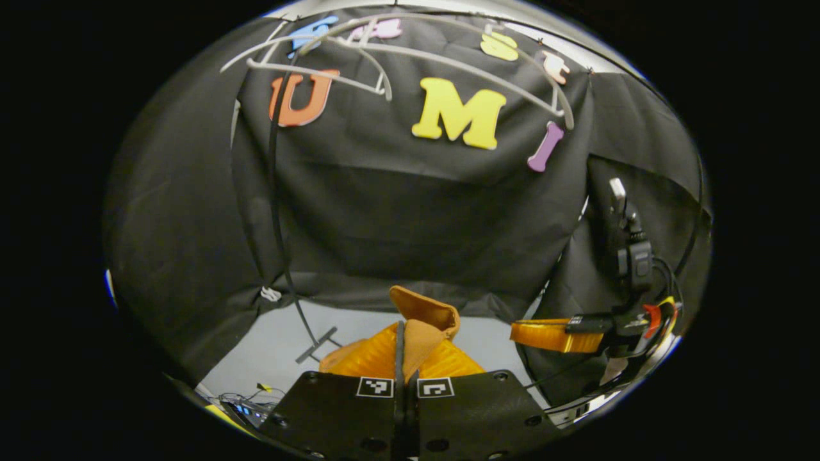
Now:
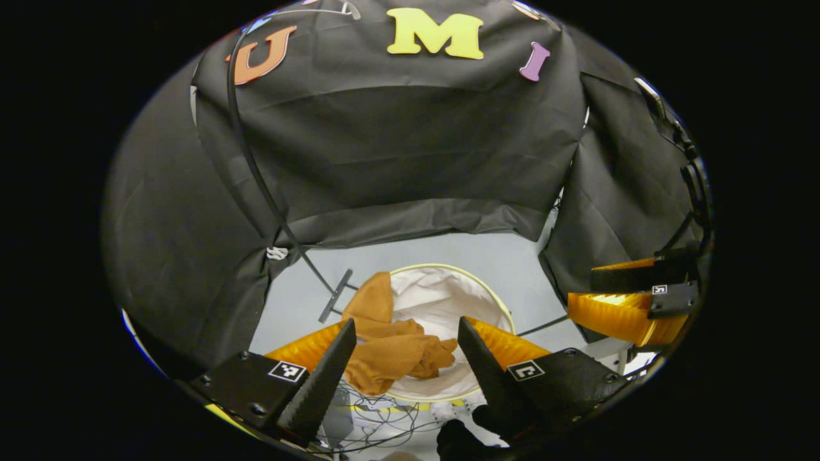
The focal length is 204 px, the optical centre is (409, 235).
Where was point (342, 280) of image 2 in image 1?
[326, 334]
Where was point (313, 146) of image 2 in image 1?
[330, 213]
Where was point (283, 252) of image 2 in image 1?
[276, 295]
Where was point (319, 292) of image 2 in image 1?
[302, 337]
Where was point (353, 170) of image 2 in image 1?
[359, 243]
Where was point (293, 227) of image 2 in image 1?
[292, 276]
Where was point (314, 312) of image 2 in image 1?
[292, 353]
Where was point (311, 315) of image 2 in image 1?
[289, 355]
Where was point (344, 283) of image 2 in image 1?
[327, 337]
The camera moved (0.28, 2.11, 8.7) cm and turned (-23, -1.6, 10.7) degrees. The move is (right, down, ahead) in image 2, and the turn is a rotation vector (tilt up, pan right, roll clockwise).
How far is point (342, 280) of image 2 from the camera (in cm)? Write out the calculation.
Match in image 1: (326, 334)
Lens distortion: too large to triangulate
Depth ≈ 92.2 cm
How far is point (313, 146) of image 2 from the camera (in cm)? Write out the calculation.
Match in image 1: (330, 213)
Lens distortion: too large to triangulate
Depth ≈ 62.0 cm
